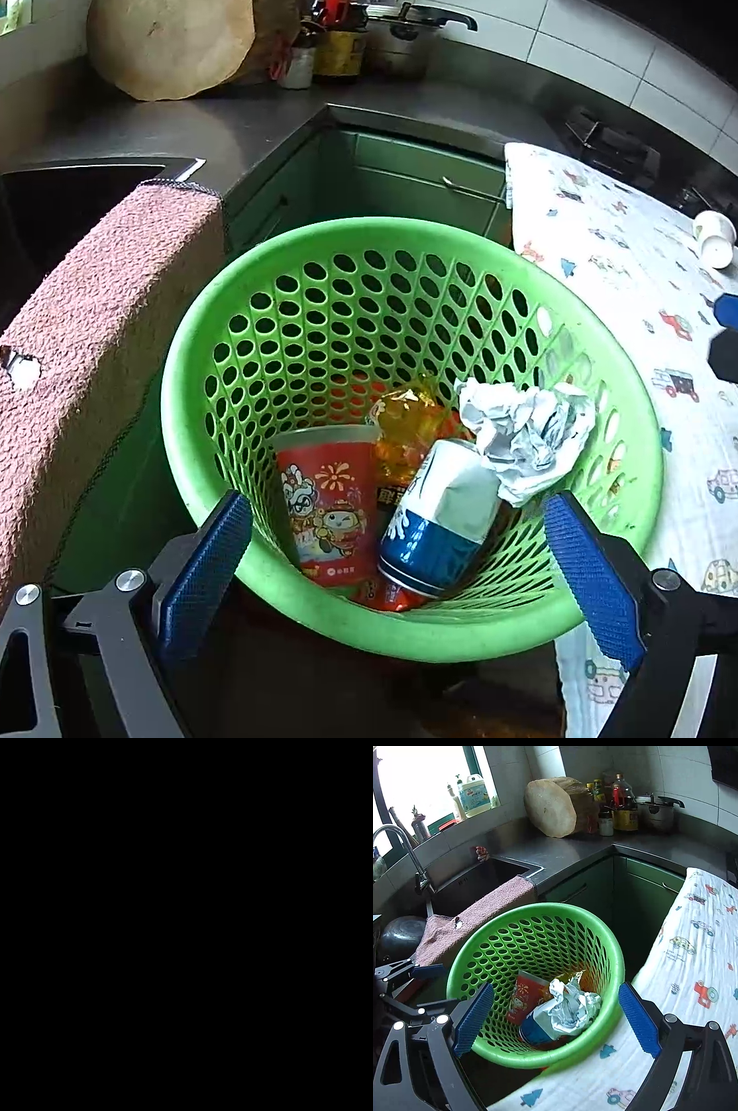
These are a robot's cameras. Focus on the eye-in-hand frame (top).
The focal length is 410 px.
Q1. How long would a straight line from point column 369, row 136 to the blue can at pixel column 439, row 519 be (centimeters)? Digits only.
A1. 59

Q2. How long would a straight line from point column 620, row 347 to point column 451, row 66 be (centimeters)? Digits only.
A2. 101

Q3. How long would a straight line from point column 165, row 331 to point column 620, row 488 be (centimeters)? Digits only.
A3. 31

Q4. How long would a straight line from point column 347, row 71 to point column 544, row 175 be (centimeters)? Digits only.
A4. 48

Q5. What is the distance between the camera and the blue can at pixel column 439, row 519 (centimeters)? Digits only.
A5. 26

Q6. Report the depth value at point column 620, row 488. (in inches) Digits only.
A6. 7

